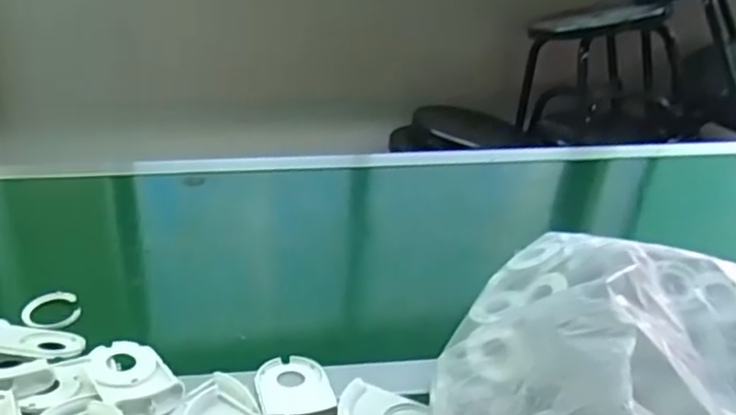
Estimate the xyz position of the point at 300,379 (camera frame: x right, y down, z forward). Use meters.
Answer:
(-0.056, 0.142, 0.547)

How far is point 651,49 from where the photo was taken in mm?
1971

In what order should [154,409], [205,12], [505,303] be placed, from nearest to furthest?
[154,409] → [505,303] → [205,12]

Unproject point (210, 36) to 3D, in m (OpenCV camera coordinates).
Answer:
(-0.484, -0.521, 2.064)

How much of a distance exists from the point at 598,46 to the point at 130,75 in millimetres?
1341

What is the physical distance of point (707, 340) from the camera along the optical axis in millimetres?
502

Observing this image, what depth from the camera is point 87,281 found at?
220.2cm

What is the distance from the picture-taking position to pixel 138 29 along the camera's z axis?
191.8 centimetres

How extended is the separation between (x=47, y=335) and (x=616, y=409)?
0.452m

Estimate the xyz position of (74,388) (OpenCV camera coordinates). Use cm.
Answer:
(-23.0, 14.2, 50.2)

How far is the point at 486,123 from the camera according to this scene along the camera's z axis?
202.8 cm

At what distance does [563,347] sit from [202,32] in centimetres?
182.8

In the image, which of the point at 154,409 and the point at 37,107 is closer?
the point at 154,409

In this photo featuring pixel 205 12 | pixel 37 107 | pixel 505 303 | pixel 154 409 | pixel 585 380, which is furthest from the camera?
pixel 205 12

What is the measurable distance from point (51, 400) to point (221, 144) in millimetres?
1761

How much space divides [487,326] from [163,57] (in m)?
1.731

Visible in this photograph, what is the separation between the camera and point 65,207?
2.091m

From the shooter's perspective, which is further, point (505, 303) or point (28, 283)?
point (28, 283)

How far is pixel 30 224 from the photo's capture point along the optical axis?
207.9 cm

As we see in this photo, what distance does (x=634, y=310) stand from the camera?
471 millimetres

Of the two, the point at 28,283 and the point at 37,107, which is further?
the point at 28,283

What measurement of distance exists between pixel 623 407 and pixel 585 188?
205.7 centimetres

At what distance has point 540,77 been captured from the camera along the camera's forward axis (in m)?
1.959
